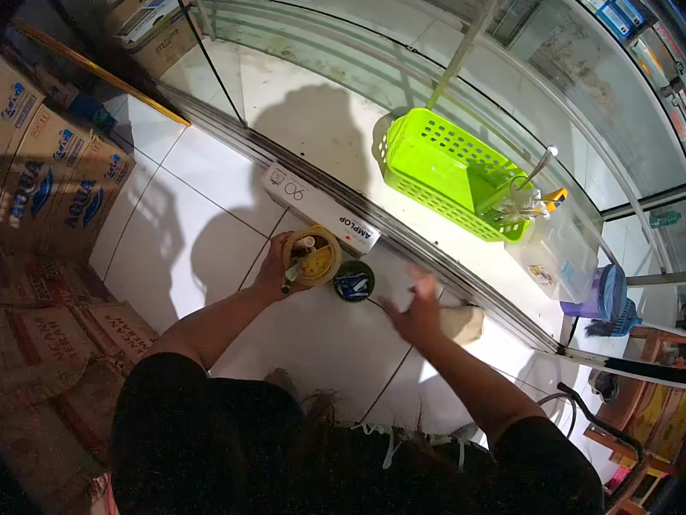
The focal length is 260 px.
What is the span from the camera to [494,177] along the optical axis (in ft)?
1.413

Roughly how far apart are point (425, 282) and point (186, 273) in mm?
523

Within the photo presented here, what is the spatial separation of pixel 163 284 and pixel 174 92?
18.50 inches

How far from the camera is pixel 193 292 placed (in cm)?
54.4

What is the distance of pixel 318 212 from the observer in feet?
1.514

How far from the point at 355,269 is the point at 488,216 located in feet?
0.891

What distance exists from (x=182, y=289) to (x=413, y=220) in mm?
538

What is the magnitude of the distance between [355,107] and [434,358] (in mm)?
470

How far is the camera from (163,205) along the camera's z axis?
56.2 cm

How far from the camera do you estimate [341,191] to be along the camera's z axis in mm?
447

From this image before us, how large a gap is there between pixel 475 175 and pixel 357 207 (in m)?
0.251

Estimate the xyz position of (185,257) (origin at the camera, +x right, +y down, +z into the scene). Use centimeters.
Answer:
(-37.8, 0.4, 55.3)

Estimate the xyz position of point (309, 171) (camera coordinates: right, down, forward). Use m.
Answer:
(-0.060, -0.152, 0.449)

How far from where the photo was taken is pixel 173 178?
559mm

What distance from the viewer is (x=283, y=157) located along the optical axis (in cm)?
45.1

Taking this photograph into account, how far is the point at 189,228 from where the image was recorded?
559 mm

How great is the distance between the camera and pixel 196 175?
0.555 m

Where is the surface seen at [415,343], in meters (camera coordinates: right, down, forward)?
(0.107, 0.128, 0.368)
